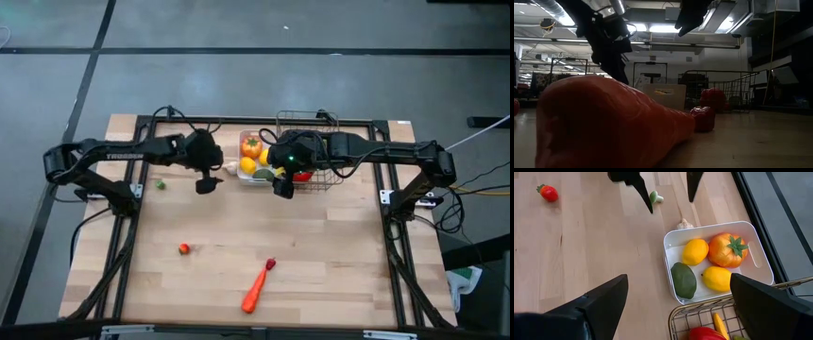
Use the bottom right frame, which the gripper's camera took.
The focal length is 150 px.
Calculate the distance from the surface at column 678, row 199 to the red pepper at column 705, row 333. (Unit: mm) 325 millimeters
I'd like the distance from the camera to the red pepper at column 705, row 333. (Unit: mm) 266 millimeters
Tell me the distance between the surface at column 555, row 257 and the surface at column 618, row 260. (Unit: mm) 138 millimeters
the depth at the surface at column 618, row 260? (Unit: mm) 343 millimeters
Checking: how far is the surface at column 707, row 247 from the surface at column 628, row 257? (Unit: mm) 177 millimeters
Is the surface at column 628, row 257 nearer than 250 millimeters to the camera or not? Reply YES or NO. NO
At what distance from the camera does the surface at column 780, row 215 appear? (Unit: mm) 1511 millimeters
